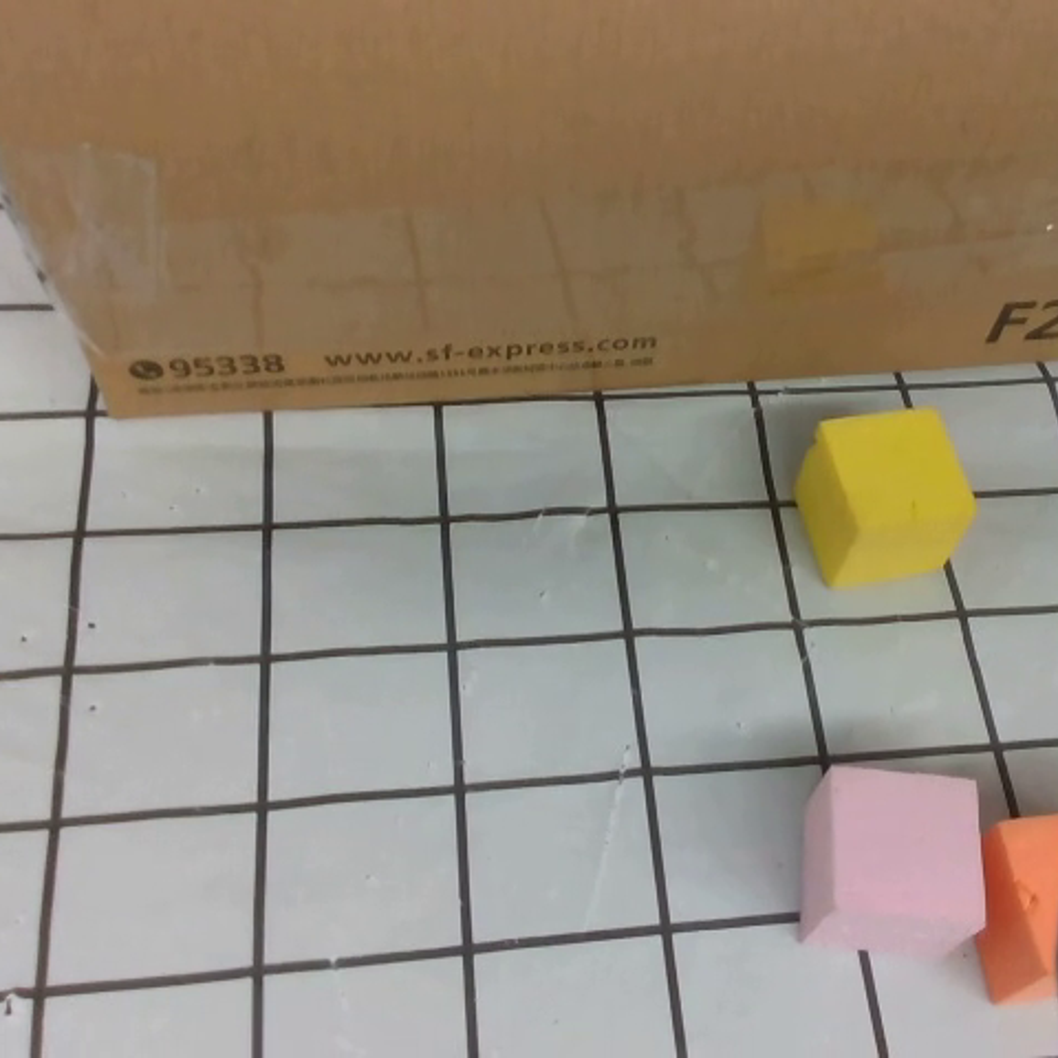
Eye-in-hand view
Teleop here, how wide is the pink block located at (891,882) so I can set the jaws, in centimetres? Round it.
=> Close to 4cm.
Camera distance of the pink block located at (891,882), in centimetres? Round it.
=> It's about 31cm away.
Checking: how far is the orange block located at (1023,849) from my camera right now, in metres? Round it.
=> It's 0.32m away.
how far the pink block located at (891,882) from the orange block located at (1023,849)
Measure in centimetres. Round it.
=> The distance is about 4cm.
